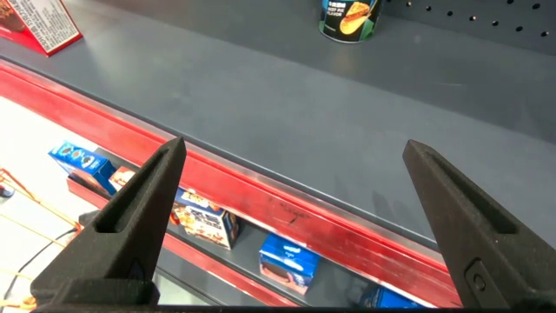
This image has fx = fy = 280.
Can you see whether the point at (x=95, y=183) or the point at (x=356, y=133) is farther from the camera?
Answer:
That's the point at (x=95, y=183).
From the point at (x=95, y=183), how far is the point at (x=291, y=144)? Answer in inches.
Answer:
I'd say 21.9 inches.
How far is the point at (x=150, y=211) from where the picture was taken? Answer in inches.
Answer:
Around 3.5 inches.
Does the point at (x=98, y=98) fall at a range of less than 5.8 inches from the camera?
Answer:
No.
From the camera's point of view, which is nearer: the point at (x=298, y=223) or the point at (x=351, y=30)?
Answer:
The point at (x=298, y=223) sits closer.
